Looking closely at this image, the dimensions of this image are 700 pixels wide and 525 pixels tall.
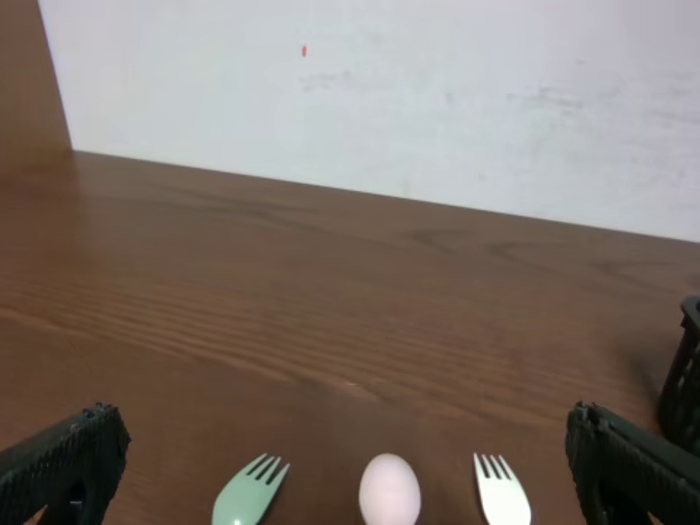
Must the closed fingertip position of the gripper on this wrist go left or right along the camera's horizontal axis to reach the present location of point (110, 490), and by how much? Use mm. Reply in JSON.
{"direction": "left", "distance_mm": 44}

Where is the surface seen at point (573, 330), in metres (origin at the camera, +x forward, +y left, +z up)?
(0.410, -0.193, -0.058)

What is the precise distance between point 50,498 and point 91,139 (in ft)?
2.440

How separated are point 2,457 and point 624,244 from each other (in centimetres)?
61.7

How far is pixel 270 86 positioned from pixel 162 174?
0.187 metres

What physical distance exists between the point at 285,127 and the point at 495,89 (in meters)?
0.264

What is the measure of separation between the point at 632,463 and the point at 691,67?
54.5 centimetres

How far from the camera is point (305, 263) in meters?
0.470

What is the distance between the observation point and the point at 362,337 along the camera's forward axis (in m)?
0.381

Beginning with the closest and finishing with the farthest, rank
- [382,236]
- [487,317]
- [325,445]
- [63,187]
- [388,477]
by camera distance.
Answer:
[388,477] → [325,445] → [487,317] → [382,236] → [63,187]

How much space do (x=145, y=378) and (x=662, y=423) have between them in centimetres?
35.4

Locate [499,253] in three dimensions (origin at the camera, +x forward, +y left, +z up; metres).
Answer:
(0.517, -0.162, 0.010)

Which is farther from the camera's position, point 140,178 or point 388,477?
point 140,178

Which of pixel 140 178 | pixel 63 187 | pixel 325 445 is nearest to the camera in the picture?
pixel 325 445

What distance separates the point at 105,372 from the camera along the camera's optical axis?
32.7 centimetres

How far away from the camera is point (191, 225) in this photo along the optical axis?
518 millimetres

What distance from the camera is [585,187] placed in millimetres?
557

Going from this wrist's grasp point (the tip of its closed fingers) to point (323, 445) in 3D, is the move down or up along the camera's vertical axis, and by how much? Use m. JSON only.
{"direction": "down", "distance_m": 0.079}

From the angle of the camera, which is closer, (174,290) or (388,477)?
(388,477)

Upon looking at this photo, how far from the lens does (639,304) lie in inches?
17.75

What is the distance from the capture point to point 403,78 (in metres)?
0.556

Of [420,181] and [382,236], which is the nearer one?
[382,236]

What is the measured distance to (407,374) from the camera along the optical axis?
34.9cm

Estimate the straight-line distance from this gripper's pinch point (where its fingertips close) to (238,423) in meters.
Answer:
0.227

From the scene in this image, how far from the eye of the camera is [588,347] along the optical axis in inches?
15.36

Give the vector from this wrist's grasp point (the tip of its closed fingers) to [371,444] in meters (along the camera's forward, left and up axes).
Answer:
(0.200, -0.016, -0.079)

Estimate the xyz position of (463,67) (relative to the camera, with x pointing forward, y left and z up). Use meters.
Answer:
(0.533, -0.127, 0.219)
